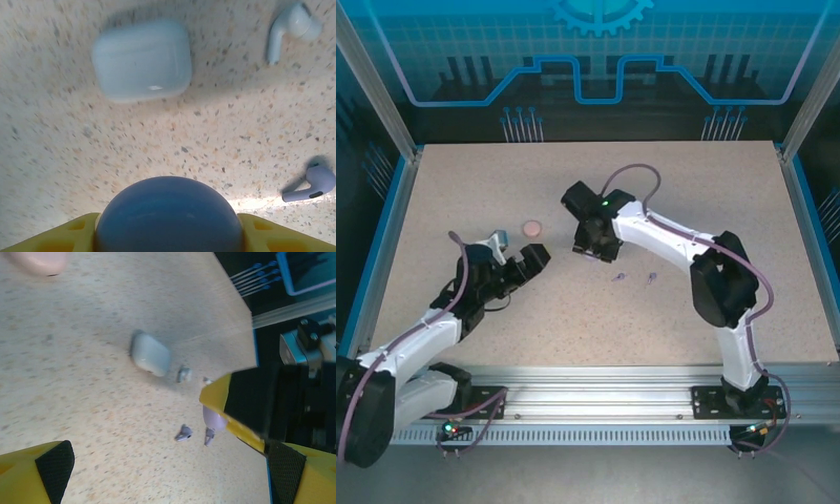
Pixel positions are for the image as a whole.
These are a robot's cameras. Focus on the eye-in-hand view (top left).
the white case at (142, 59) distance from viewpoint:
141 millimeters
the purple earbud at (322, 179) z-depth:
144 millimeters
depth at the bluish-purple case at (169, 213):
70 millimeters
Euclidean distance the white earbud at (290, 29) to the bluish-purple case at (169, 213):
117 millimeters
the white earbud at (290, 29) depth estimate:
132 millimeters
further back: the spot at (170, 229) or the spot at (70, 156):
the spot at (70, 156)
